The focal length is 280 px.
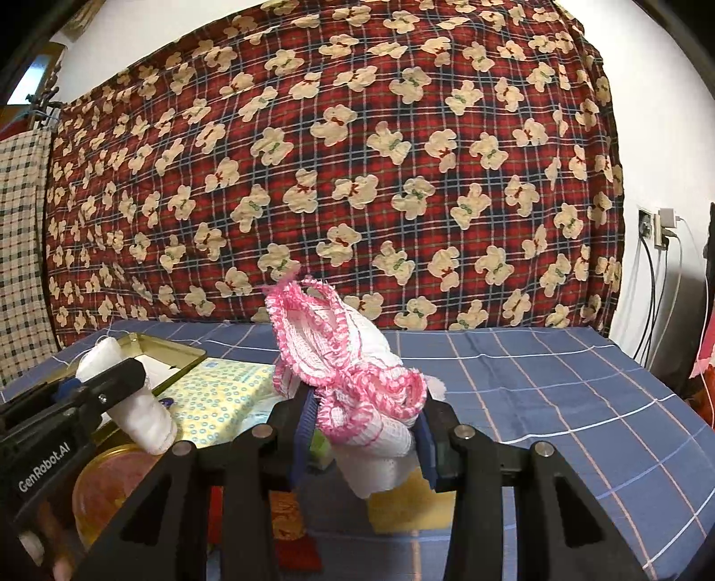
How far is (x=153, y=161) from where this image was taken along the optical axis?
39.2 centimetres

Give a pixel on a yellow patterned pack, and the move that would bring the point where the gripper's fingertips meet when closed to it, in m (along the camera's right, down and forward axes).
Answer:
[224, 389], offset (-0.120, 0.034, 0.081)

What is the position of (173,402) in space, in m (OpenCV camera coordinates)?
(-0.161, 0.081, 0.185)

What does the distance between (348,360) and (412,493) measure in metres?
0.104

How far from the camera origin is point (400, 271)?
18.57 inches

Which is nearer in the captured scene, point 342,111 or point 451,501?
point 451,501

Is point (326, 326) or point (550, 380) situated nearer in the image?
point (326, 326)

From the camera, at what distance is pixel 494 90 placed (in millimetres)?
348

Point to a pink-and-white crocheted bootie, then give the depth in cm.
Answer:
(349, 367), 10.4 cm

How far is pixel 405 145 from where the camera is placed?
39.5cm

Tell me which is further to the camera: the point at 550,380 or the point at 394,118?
the point at 394,118

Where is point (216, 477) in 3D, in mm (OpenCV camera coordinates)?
(-43, 51, 62)

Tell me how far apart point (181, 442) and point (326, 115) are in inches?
18.51

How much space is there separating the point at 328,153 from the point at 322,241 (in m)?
0.149

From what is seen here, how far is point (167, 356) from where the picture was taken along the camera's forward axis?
32.2 centimetres

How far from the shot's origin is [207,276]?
0.472 meters

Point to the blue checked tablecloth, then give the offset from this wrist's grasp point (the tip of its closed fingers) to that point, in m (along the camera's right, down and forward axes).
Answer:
(559, 393), offset (0.250, 0.072, 0.139)

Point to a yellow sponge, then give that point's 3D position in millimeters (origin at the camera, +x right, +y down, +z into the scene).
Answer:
(402,505), at (25, 117, 130)

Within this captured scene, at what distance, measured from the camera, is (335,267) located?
0.466 meters

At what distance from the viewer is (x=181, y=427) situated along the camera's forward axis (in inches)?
6.25

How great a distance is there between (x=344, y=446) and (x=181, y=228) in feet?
1.742
